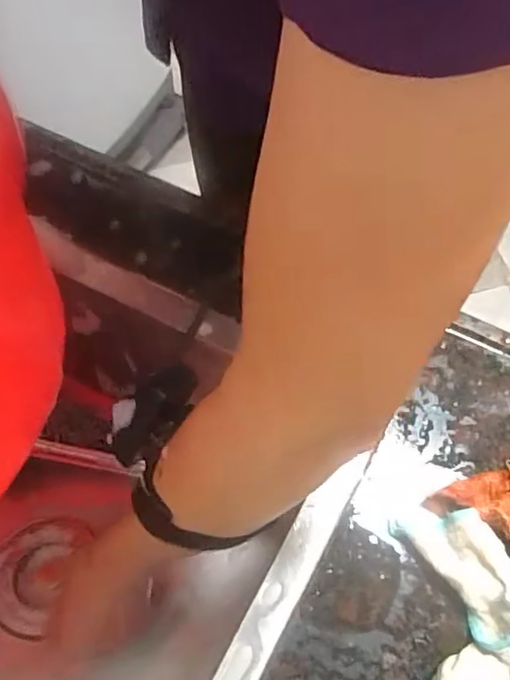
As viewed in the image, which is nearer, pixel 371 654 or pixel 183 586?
pixel 371 654

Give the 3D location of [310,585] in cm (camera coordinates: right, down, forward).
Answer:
(3.3, 14.6, 32.3)

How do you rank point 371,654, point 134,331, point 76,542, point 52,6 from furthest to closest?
point 52,6 > point 76,542 > point 134,331 > point 371,654

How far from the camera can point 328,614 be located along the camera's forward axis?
31.3 centimetres

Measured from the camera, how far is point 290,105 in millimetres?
188

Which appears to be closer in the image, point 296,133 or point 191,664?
point 296,133

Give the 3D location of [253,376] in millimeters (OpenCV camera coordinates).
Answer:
(0, 16, 231)

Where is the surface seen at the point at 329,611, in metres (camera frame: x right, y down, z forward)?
(0.043, 0.159, 0.314)

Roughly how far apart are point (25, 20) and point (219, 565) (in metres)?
0.90

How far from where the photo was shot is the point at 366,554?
331 mm

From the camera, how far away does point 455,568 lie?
12.29 inches

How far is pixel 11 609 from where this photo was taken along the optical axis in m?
0.52

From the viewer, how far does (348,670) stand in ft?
0.97

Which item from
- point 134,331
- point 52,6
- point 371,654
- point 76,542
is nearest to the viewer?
point 371,654

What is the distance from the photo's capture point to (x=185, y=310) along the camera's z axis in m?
0.43

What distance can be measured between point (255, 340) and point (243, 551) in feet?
1.19

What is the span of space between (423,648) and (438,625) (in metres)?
0.02

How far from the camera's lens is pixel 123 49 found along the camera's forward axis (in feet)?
3.54

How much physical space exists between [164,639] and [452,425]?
0.32 meters

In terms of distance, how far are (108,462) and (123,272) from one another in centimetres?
19.6

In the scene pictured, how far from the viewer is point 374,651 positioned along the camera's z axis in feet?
0.99

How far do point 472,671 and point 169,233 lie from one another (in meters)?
0.35

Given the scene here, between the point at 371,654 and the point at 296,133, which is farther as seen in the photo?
the point at 371,654
